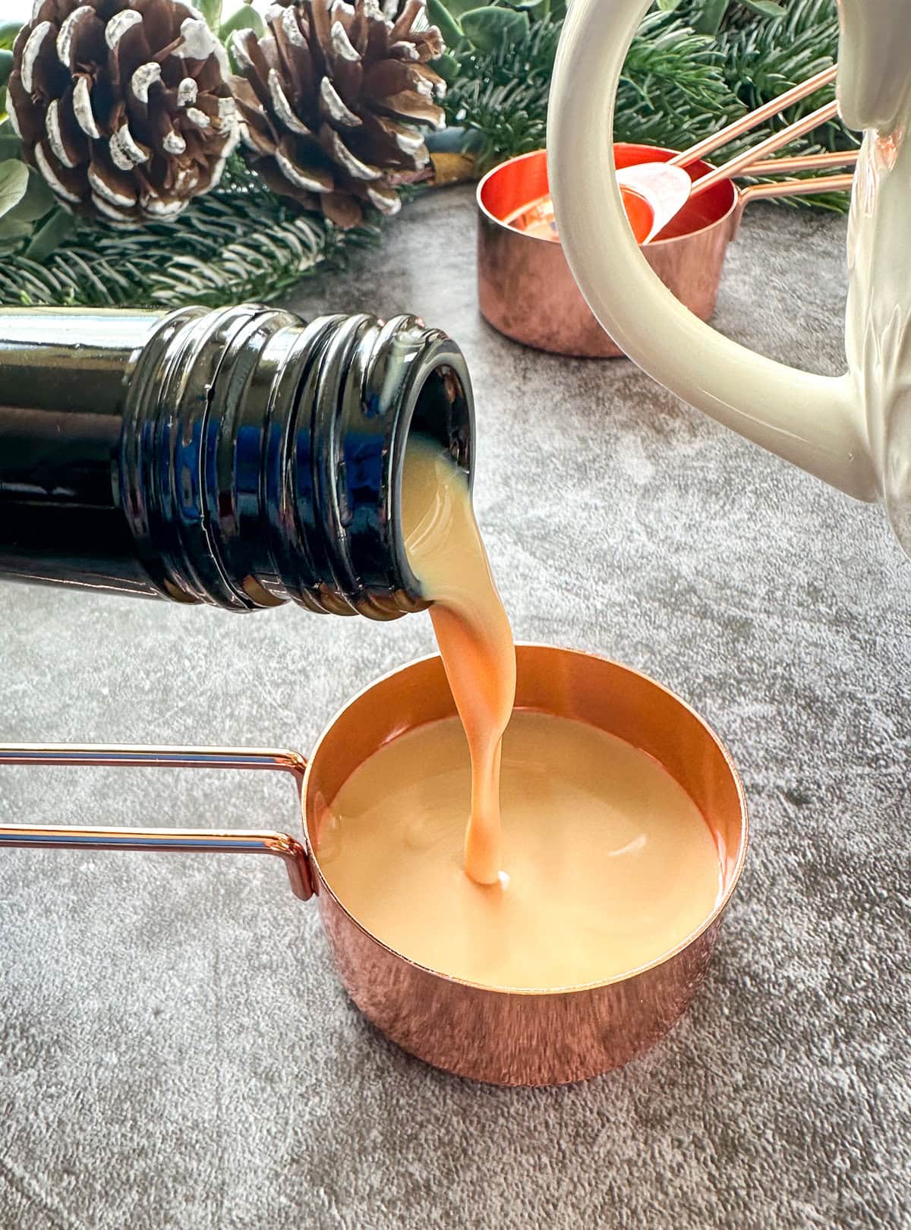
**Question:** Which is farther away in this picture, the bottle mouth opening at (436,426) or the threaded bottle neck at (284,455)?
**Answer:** The bottle mouth opening is deeper.

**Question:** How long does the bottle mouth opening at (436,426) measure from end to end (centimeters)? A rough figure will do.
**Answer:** It measures roughly 3 cm.

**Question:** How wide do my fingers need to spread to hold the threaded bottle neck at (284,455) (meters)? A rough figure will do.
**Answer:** I'd estimate 0.03 m.

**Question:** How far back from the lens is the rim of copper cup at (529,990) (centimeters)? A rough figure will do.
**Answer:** The depth is 20 cm.

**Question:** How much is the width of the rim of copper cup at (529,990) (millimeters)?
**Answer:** Approximately 51 mm.

